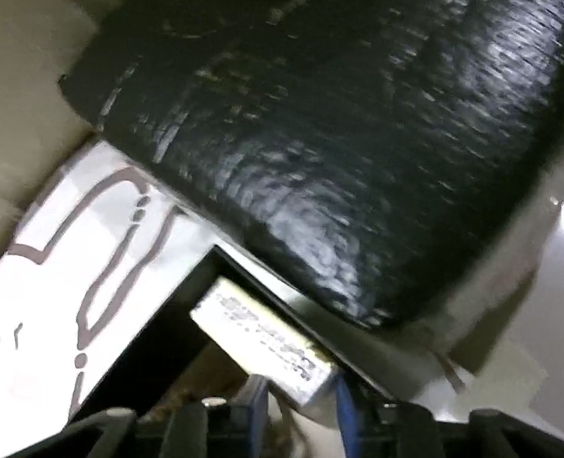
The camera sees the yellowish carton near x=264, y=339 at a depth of 17.5 cm.
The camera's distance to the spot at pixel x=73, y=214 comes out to 36.2 cm.
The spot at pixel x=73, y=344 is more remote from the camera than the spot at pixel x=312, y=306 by 12.8 cm.
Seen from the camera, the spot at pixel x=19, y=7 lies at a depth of 29.6 cm.
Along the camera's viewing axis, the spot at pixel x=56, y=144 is 39.2 cm out.
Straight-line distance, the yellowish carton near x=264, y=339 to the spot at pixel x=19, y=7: 35.1 cm.
